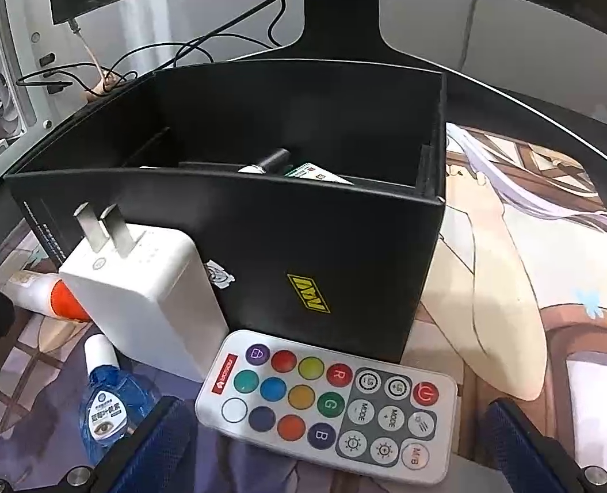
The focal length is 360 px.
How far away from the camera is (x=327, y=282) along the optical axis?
0.10 metres

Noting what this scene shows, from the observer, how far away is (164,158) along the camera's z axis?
0.724 ft

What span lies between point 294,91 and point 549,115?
32.6cm

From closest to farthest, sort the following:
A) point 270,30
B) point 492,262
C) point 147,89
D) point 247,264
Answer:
point 247,264 < point 492,262 < point 147,89 < point 270,30

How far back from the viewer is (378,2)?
1.119 feet

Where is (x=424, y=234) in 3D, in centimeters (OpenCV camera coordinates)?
(2.7, -0.3, 7.5)

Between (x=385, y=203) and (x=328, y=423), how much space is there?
0.07 metres

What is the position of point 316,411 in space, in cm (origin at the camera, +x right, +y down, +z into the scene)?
(0.3, 5.2, 10.3)

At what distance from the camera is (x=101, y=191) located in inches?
3.91

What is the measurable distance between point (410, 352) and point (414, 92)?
0.12 meters

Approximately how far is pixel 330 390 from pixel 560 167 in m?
0.26

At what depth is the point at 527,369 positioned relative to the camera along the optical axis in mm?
111

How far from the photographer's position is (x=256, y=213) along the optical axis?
0.283 ft

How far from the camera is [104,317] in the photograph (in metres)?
0.10

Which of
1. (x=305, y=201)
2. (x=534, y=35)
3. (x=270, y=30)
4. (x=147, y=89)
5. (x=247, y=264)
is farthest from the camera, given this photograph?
(x=270, y=30)

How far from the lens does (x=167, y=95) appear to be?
0.20 meters

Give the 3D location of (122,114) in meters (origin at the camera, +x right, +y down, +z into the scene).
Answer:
(-0.106, -0.080, 0.178)

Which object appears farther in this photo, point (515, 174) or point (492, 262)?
point (515, 174)

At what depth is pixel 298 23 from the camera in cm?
41.5

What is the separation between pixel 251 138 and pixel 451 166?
0.425 ft

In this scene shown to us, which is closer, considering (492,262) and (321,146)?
(492,262)

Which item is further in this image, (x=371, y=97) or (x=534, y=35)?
(x=534, y=35)

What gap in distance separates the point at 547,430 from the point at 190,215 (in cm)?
14.0
